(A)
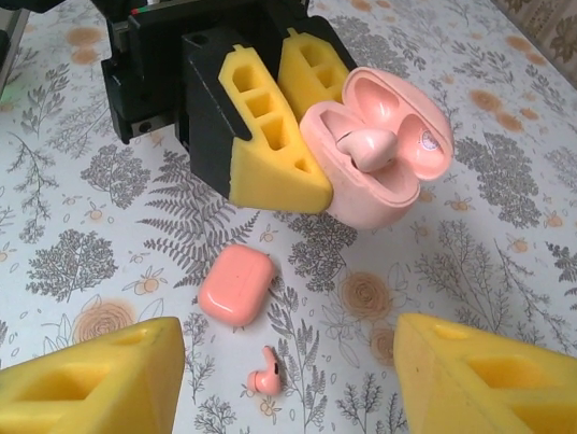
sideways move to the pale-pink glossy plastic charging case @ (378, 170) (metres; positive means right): 0.030
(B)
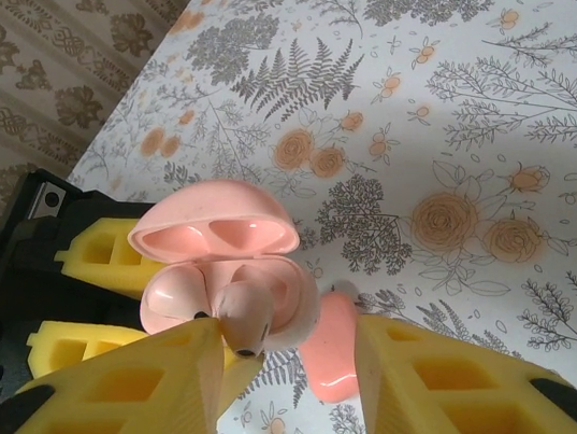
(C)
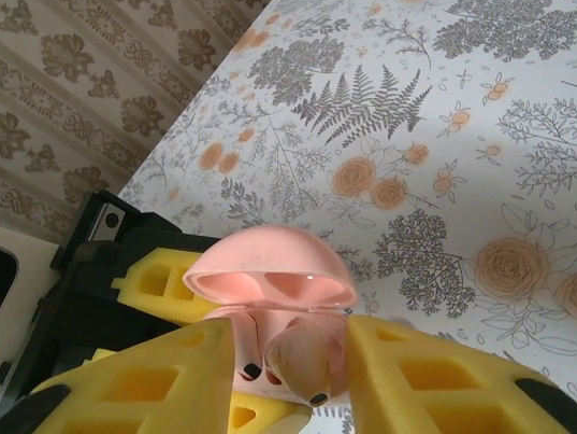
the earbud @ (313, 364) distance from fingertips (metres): 0.008
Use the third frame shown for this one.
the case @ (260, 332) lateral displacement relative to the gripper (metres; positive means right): -0.007
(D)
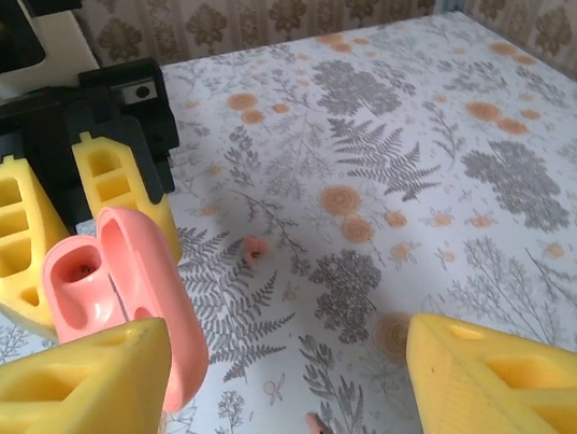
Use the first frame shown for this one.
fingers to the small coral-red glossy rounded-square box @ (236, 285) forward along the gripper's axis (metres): 0.170
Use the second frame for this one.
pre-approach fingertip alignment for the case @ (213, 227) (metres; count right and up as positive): -0.019, 0.016
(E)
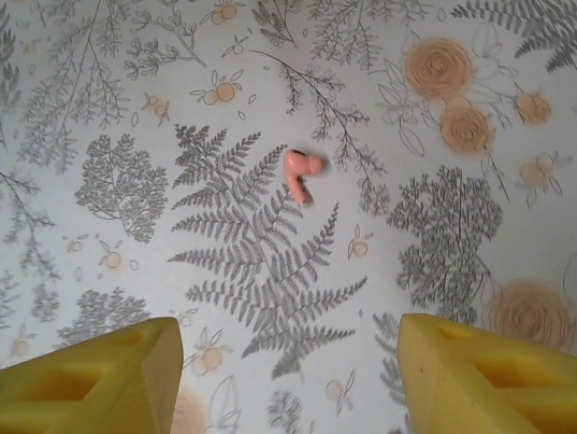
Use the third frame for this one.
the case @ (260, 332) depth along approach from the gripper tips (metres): 0.011
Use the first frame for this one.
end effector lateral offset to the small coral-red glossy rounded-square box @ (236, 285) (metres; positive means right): -0.034
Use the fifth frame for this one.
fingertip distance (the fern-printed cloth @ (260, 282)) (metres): 0.142
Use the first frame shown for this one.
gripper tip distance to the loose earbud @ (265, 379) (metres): 0.201
